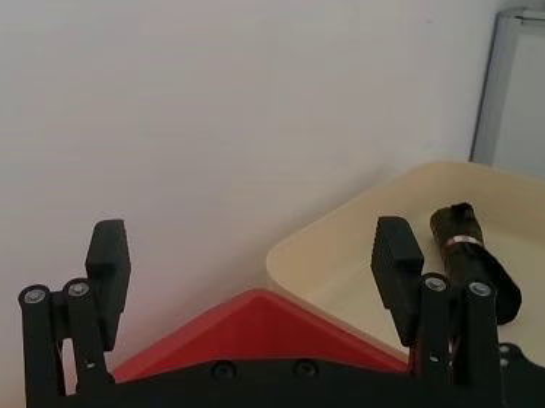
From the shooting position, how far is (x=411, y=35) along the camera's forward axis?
667 millimetres

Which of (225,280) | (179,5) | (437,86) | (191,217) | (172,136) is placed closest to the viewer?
(179,5)

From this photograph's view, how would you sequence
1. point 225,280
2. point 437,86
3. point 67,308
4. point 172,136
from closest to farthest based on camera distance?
1. point 67,308
2. point 172,136
3. point 225,280
4. point 437,86

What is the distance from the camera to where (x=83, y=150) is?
35.6cm

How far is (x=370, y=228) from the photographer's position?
65.3 centimetres

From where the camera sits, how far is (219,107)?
447mm

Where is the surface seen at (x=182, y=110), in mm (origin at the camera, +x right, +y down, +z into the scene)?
(-66, -69, 417)

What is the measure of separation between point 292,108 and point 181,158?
5.45 inches

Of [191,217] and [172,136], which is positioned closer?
[172,136]

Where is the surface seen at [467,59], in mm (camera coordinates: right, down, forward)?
(273, -205, 823)

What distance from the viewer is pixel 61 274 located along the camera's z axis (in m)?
0.37

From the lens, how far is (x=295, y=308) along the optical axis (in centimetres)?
44.2

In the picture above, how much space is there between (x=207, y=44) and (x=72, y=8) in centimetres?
11.8

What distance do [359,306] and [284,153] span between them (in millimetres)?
194

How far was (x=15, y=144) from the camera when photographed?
0.32 m

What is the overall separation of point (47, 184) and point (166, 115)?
0.10 meters

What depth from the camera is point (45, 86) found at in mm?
320

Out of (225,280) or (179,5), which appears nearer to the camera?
(179,5)

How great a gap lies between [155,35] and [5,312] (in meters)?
0.20

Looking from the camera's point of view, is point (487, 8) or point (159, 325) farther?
point (487, 8)

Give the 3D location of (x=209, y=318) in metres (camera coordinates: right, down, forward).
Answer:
(-0.047, 0.084, 0.424)

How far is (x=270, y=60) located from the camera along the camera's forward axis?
477 mm

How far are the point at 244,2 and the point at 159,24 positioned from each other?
0.09 meters
